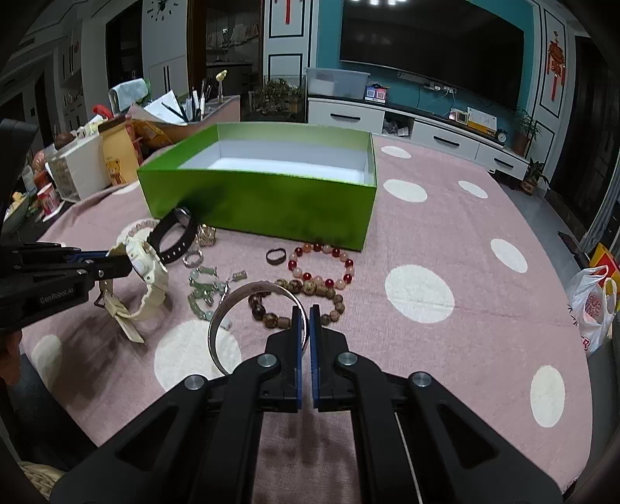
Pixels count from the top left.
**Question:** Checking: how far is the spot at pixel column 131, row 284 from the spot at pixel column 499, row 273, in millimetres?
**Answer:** 418 millimetres

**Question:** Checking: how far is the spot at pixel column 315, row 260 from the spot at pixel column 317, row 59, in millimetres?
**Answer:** 2166 millimetres

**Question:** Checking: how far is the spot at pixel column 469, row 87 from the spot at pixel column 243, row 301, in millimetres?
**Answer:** 2329 millimetres

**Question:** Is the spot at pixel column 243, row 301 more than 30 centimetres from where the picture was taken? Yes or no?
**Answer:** no

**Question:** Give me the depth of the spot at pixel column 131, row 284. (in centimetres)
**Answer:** 19.5 centimetres

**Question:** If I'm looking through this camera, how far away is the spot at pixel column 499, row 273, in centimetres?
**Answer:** 22.3 centimetres

